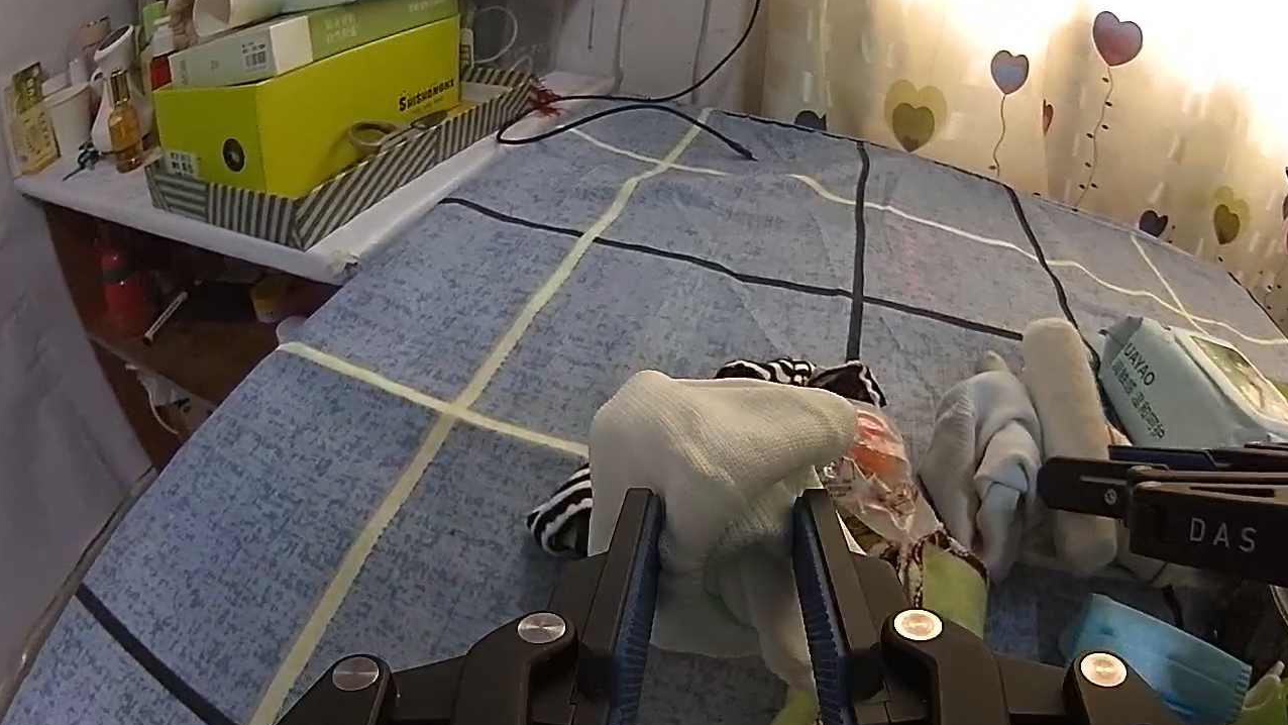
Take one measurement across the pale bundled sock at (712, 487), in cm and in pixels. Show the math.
Actual span: about 6.0 cm
Edge pixels: (684, 651), (732, 379)
Span in pixels = sqrt((732 - 684)^2 + (651 - 379)^2) = 276 px
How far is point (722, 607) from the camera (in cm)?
11.8
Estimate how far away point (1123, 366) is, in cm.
30.7
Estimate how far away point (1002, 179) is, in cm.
60.9
